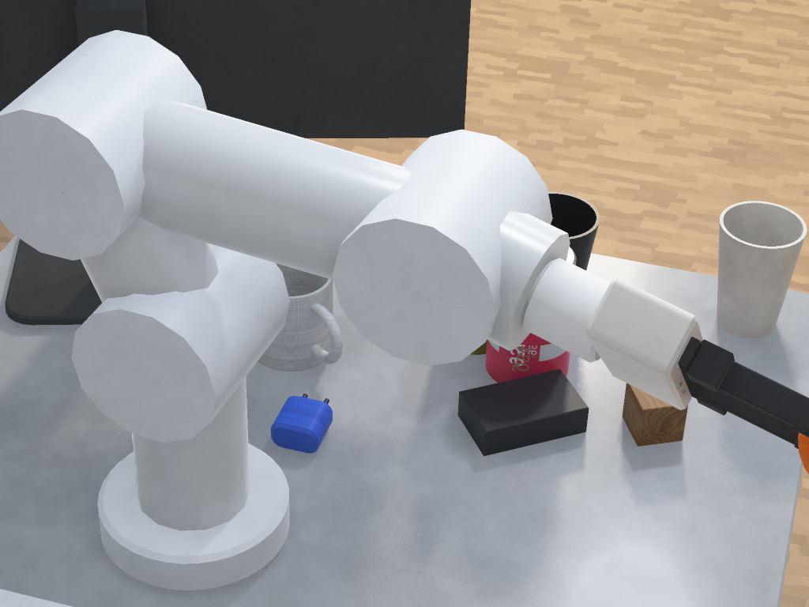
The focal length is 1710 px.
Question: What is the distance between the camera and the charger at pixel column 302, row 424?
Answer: 4.5 ft

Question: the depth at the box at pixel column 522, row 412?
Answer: 4.6 ft

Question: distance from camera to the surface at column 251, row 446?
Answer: 4.4 ft

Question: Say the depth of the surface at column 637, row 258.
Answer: 9.0 ft

